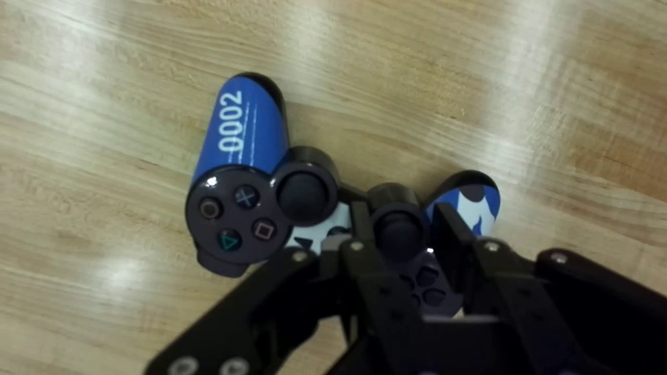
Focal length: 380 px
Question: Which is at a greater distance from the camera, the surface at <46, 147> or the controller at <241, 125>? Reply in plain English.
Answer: The surface at <46, 147>, I'd say.

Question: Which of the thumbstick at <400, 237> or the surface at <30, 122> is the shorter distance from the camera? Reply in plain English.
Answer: The thumbstick at <400, 237>.

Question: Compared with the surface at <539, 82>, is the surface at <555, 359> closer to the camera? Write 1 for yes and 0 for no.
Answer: 1

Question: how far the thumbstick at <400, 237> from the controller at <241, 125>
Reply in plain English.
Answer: ~8.7 centimetres

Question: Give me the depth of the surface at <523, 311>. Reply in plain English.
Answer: Looks like 8.9 centimetres.

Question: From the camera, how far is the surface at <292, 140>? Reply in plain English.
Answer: Approximately 21.0 centimetres.

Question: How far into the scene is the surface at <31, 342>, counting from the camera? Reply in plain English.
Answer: Depth: 22.4 centimetres.

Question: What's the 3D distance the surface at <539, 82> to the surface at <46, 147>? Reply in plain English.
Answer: It's about 26.9 centimetres.

